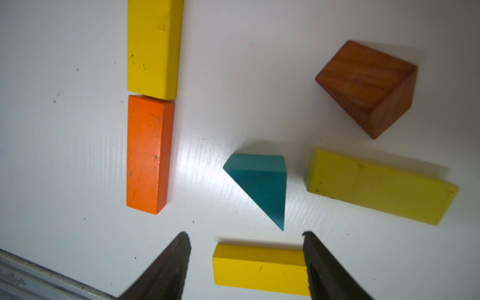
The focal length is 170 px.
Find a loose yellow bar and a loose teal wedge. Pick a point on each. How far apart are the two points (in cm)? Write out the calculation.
Loose yellow bar: at (259, 268), depth ~ 14.9 cm
Loose teal wedge: at (259, 181), depth ~ 10.6 cm
Gap in the image plane ~ 8.0 cm
Depth gap = 14.9 - 10.6 = 4.3 cm
Total distance = sqrt(gap in the image plane**2 + depth gap**2) = sqrt(8.0**2 + 4.3**2) = 9.1 cm
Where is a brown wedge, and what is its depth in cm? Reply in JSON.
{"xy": [369, 88], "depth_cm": 9.7}
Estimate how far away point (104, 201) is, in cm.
16.2
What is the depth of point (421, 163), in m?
0.128
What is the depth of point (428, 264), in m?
0.145
